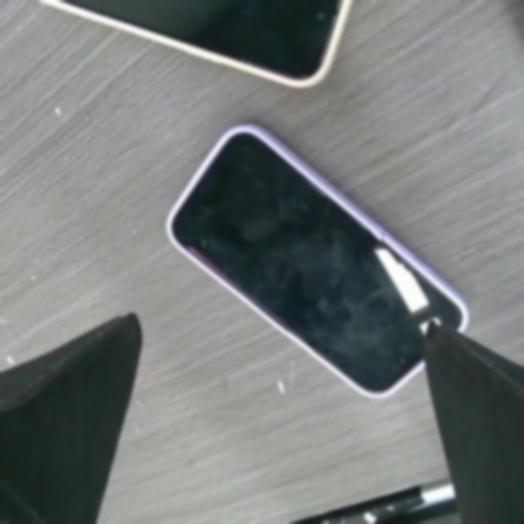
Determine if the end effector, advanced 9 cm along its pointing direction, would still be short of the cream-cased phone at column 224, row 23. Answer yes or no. yes
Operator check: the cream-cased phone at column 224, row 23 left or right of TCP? left
